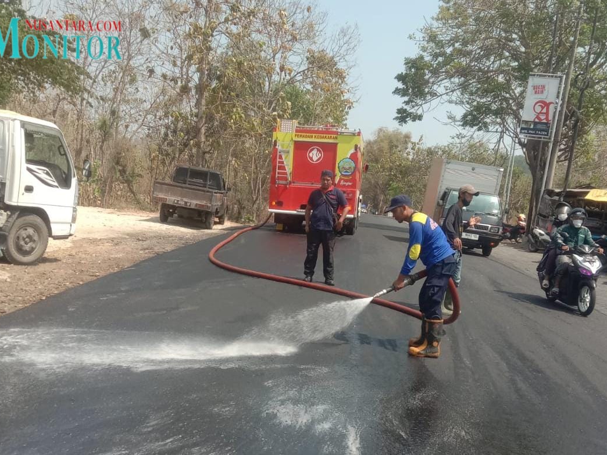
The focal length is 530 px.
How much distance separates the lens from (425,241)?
17.4 feet

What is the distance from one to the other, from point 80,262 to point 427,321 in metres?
6.54

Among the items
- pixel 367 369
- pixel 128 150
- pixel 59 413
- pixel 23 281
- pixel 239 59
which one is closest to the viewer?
pixel 59 413

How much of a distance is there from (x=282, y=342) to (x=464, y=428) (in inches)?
83.0

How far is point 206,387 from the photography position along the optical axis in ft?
13.4

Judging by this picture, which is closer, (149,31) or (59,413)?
(59,413)

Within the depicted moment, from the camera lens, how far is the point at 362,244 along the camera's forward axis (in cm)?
1486

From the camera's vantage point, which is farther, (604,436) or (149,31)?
(149,31)

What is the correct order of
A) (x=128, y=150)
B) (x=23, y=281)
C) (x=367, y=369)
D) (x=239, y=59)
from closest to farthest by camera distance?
(x=367, y=369)
(x=23, y=281)
(x=239, y=59)
(x=128, y=150)

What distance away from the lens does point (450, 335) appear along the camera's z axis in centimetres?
624

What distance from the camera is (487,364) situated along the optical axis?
5264mm

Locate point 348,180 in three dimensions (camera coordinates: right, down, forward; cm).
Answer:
(132, -138, 1545)

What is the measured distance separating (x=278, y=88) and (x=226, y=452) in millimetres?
21369

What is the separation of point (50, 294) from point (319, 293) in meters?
3.59

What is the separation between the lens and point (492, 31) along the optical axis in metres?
24.2

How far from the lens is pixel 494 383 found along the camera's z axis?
4.74 metres

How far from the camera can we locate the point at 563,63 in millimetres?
24263

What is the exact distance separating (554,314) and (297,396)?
563cm

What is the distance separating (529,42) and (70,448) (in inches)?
1018

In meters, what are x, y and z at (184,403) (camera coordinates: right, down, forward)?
(-0.85, 1.26, 3.77)

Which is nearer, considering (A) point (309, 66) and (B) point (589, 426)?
(B) point (589, 426)

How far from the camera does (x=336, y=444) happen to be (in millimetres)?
3348

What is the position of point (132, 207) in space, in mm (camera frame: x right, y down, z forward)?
(-8152, -969, 25100)
